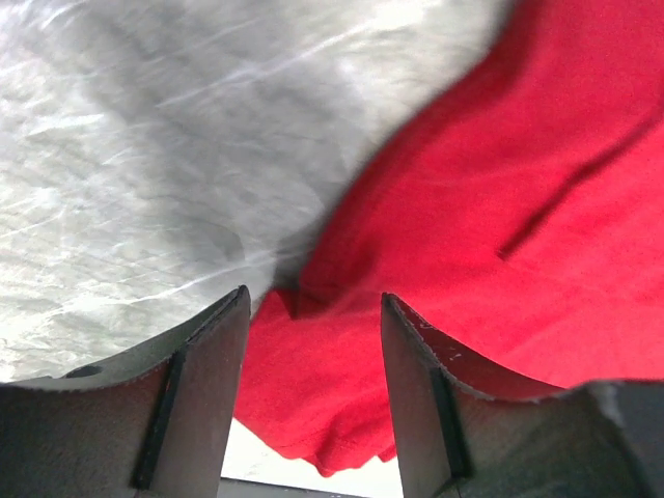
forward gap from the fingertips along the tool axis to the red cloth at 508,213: 4 cm.
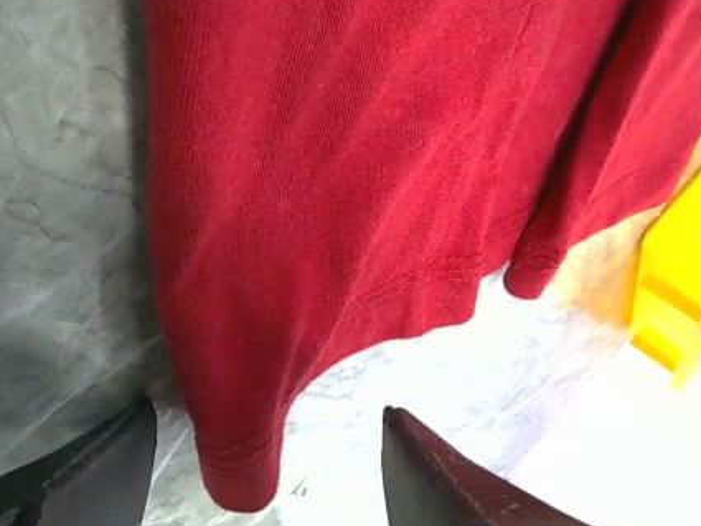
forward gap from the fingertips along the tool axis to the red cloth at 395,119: 4 cm.
